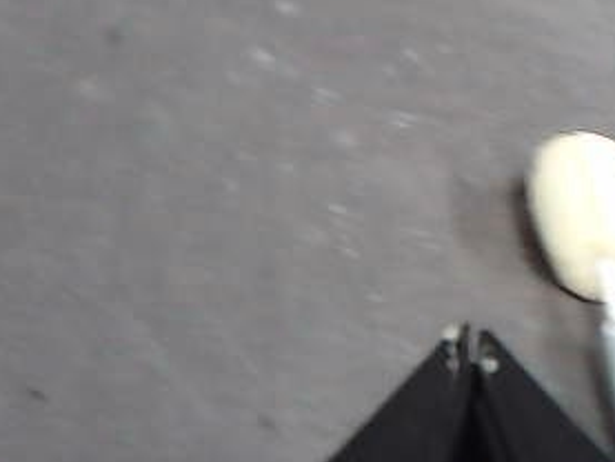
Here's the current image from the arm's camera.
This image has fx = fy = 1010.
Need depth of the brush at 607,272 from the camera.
42.6 centimeters.

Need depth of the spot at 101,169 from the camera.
43.2 centimeters.

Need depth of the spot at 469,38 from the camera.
63.9 centimeters.

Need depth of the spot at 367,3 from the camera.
64.0 centimeters.

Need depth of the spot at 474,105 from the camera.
56.6 centimeters.

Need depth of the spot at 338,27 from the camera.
59.9 centimeters.

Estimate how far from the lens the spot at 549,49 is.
66.0 centimeters.

